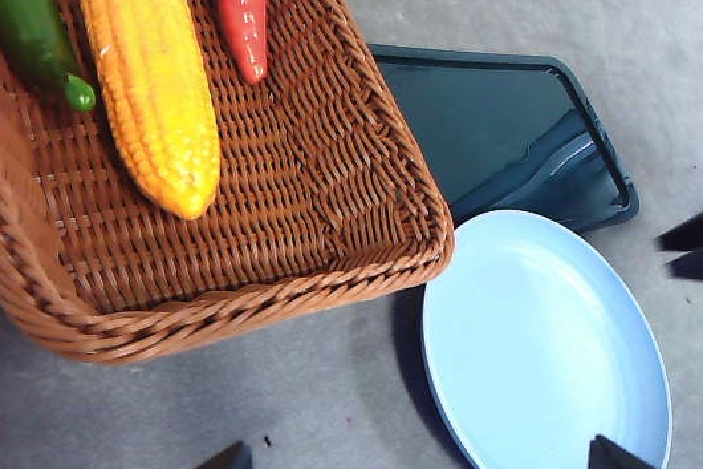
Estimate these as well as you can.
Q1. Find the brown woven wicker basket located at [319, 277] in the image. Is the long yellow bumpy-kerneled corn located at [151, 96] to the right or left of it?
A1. Left.

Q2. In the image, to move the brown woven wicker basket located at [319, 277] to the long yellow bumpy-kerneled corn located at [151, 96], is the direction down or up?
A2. Up.

